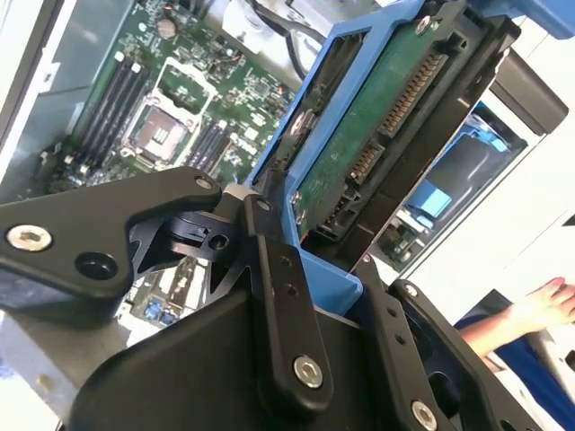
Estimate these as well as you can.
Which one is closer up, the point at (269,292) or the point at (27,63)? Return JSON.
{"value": "point at (269,292)"}

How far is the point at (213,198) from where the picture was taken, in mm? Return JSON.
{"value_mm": 108}

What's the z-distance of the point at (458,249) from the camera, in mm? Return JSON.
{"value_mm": 620}

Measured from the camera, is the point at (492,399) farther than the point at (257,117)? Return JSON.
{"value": false}

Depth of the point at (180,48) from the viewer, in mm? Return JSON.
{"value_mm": 427}

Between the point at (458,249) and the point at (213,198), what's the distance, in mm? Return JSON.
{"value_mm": 609}

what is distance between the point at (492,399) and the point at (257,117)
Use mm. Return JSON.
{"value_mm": 428}

